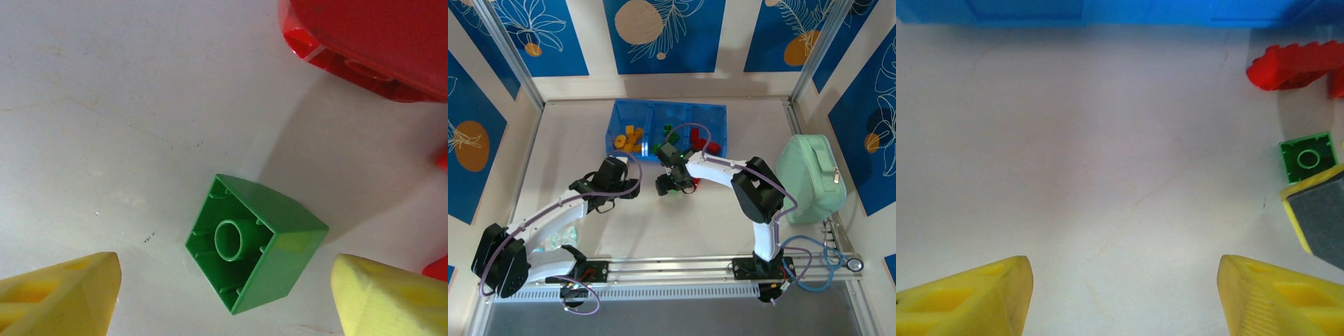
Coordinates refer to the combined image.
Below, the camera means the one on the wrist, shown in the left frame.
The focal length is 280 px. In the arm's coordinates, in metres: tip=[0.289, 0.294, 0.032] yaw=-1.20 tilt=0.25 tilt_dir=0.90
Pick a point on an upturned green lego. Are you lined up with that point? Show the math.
Upturned green lego: at (255, 241)
Where the gripper would land: (226, 266)
Error right in the picture ~ 0.009 m
Error up in the picture ~ 0.013 m
Picture right, in the arm's axes = (cos(yaw), sin(yaw)) = (cos(-1.20), sin(-1.20)) = (0.362, -0.932)
Picture up, in the arm's axes = (-sin(yaw), cos(yaw)) = (0.932, 0.362)
Move = error right * picture right + error up * picture up = 0.009 * (0.362, -0.932) + 0.013 * (0.932, 0.362) = (0.015, -0.004) m
Target = tip + move = (0.289, 0.294) + (0.015, -0.004) = (0.304, 0.290) m
Distance to move = sqrt(0.015**2 + (-0.004)**2) = 0.016 m
Lined up (within 0.02 m)? 0.016 < 0.02, so yes
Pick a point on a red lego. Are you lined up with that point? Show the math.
Red lego: at (364, 42)
Where the gripper would land: (226, 266)
Error right in the picture ~ 0.031 m
Error up in the picture ~ 0.067 m
Picture right, in the arm's axes = (cos(yaw), sin(yaw)) = (cos(-1.20), sin(-1.20)) = (0.362, -0.932)
Picture up, in the arm's axes = (-sin(yaw), cos(yaw)) = (0.932, 0.362)
Move = error right * picture right + error up * picture up = 0.031 * (0.362, -0.932) + 0.067 * (0.932, 0.362) = (0.074, -0.005) m
Target = tip + move = (0.289, 0.294) + (0.074, -0.005) = (0.363, 0.289) m
Distance to move = sqrt(0.074**2 + (-0.005)**2) = 0.074 m
Lined up (within 0.02 m)? 0.074 >= 0.02, so no
